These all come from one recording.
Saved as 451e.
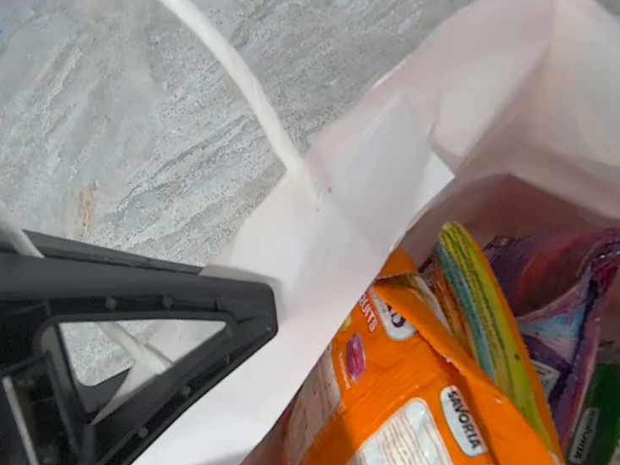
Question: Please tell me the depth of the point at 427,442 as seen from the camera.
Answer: 180 mm from the camera.

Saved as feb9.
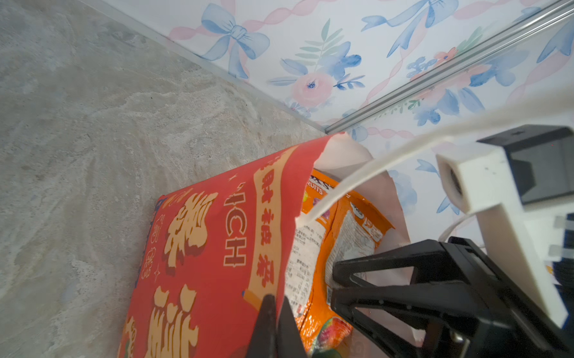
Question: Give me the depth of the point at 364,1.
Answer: It's roughly 437 mm from the lens.

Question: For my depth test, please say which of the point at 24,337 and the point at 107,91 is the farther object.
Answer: It would be the point at 107,91.

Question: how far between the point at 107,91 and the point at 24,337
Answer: I get 268 mm.

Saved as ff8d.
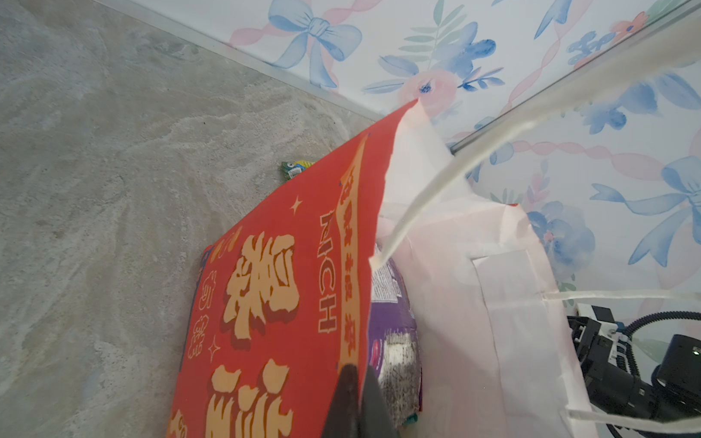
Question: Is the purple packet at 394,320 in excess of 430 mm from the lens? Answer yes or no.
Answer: No

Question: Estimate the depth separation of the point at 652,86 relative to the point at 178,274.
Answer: My estimate is 223 mm.

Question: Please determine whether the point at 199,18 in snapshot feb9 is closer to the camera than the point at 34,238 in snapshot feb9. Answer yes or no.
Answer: No

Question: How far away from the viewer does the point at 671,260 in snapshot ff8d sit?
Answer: Around 477 mm.

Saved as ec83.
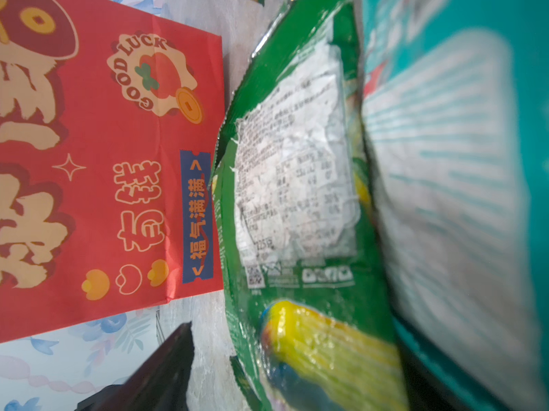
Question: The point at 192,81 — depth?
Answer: 179 mm, roughly.

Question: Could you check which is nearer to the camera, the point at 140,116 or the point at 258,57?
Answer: That's the point at 258,57.

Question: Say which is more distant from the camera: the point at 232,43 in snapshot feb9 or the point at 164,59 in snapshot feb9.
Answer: the point at 232,43 in snapshot feb9

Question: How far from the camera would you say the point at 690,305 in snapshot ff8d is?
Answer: It's 458 mm away.

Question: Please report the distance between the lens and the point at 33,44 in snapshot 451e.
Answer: Close to 561 mm.

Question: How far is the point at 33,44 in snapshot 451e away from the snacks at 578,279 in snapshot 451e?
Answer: It comes to 545 mm.

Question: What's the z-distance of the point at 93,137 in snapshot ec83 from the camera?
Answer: Depth: 148 mm.

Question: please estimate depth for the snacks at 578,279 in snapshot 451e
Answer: Somewhere near 212 mm.

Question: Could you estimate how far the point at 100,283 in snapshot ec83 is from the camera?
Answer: Roughly 156 mm from the viewpoint.

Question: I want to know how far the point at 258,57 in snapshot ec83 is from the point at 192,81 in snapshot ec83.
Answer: Straight line: 110 mm.

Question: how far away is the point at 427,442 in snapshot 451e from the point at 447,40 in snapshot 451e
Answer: Around 111 mm, point to point.

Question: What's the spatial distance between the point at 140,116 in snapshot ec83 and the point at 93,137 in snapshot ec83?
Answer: Close to 31 mm.

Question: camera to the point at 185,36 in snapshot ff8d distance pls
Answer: The camera is 383 mm from the point at 185,36 in snapshot ff8d.

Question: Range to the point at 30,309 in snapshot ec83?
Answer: About 140 mm.

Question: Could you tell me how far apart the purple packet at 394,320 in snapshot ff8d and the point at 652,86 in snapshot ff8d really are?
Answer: My estimate is 693 mm.

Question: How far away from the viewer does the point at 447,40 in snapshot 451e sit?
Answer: Looks like 148 mm.

